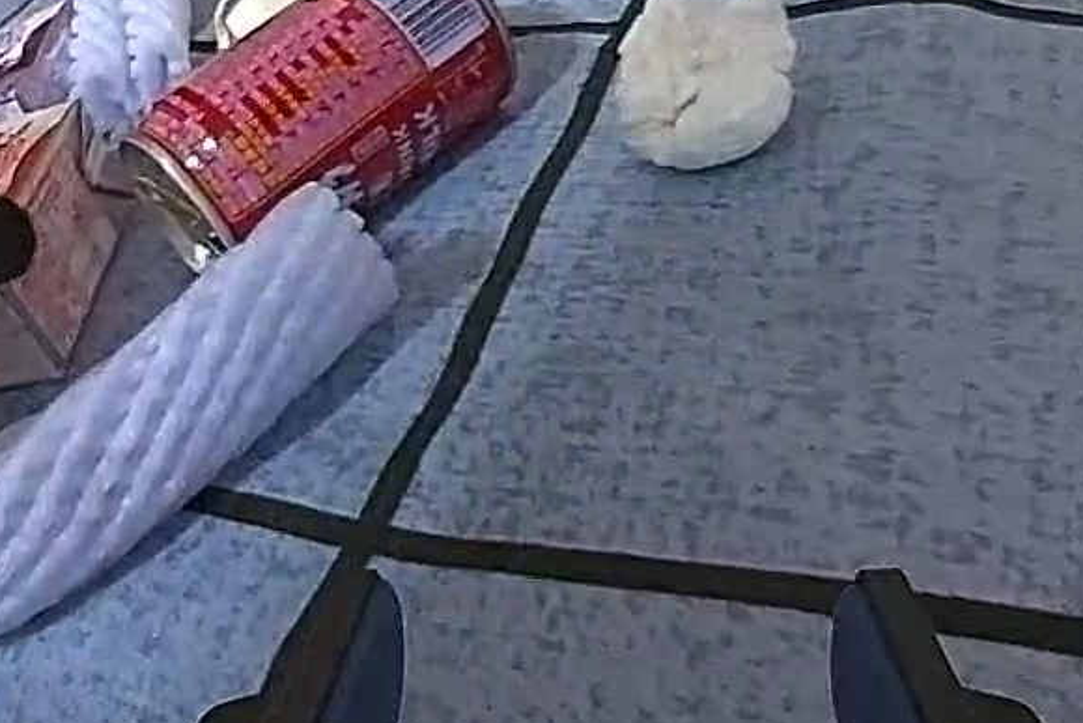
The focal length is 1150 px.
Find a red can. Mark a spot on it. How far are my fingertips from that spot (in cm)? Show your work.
Where the fingertips would meet: pixel (616, 633), depth ≈ 12.9 cm
Red can: pixel (361, 85), depth ≈ 24.9 cm
Ahead = object depth − fingertip depth = 24.9 − 12.9 = 12.0 cm
Right of the fingertips ≈ -5.6 cm
Down from the fingertips ≈ -8.8 cm
Total distance = √(ahead² + right² + down²) = √(12.0² + (-5.6)² + (-8.8)²) = 15.9 cm
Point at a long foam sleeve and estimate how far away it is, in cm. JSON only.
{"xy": [51, 507], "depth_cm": 19.1}
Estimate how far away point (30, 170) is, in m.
0.26
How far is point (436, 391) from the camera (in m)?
0.22
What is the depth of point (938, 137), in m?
0.23
